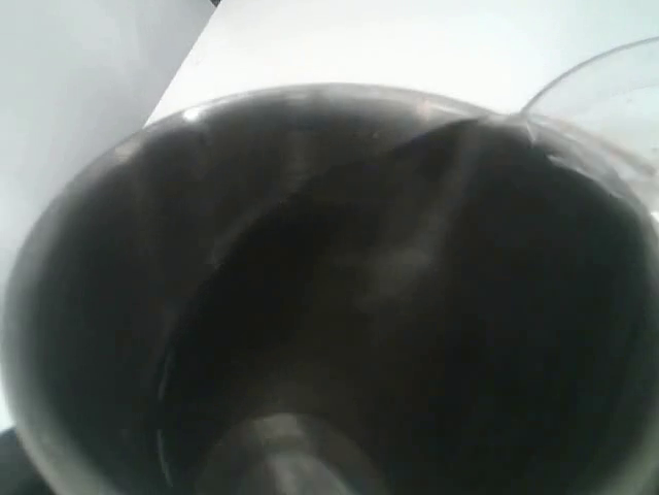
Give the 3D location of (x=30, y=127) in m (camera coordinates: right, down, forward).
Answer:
(-0.298, -0.097, 0.512)

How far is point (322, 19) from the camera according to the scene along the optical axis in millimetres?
528

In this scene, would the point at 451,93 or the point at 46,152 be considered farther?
the point at 46,152

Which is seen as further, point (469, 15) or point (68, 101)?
point (68, 101)

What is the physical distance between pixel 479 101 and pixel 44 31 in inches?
16.93

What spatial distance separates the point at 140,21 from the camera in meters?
0.594

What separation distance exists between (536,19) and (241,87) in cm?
29.3

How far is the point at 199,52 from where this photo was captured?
2.077 feet

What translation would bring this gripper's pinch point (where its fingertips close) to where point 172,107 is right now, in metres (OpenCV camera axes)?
(-0.183, -0.168, 0.473)

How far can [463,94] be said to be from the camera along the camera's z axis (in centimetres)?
37.6

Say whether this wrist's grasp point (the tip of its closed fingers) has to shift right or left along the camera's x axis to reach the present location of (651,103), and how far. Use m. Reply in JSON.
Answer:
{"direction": "right", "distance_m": 0.094}

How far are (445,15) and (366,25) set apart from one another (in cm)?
8.2

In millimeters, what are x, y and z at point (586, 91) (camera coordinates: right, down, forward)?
(76, -39, 150)

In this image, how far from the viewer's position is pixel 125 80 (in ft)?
1.924

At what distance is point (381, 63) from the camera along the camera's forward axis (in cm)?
44.3

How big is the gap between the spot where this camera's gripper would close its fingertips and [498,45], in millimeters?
337

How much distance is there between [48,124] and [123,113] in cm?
8.5

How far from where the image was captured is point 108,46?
1.858 feet

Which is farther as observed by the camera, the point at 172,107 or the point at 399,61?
the point at 172,107

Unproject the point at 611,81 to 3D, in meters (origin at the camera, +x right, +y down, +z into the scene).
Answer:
(0.082, -0.041, 0.148)

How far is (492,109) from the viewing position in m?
0.353

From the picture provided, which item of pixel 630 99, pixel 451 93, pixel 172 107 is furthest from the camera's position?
pixel 172 107

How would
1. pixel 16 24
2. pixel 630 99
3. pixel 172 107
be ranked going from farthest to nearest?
pixel 172 107
pixel 16 24
pixel 630 99

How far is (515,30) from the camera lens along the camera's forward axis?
38.4 cm

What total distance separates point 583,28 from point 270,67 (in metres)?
0.296

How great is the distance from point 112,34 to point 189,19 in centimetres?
11.4
